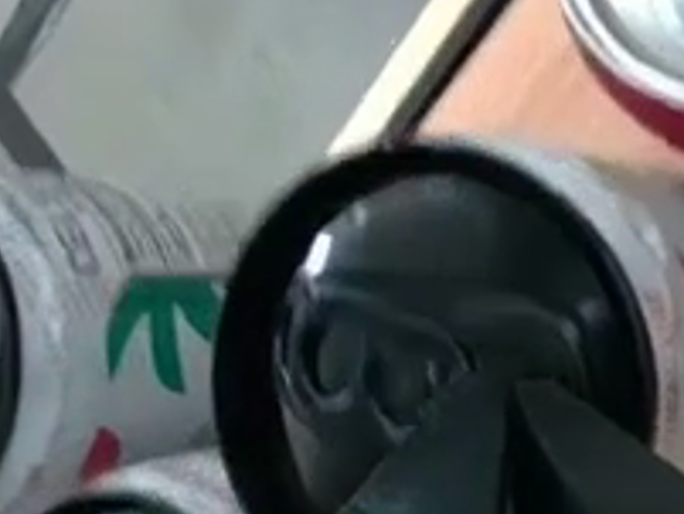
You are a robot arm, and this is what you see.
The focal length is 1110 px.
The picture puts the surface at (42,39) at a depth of one hundred sixty-eight centimetres.
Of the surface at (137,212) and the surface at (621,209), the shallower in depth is the surface at (621,209).
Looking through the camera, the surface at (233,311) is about thirteen centimetres away.
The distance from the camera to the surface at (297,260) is thirteen centimetres.
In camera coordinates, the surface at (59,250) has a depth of sixteen centimetres.
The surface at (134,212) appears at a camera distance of eighteen centimetres.
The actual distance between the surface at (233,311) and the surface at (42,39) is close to one hundred sixty-five centimetres.
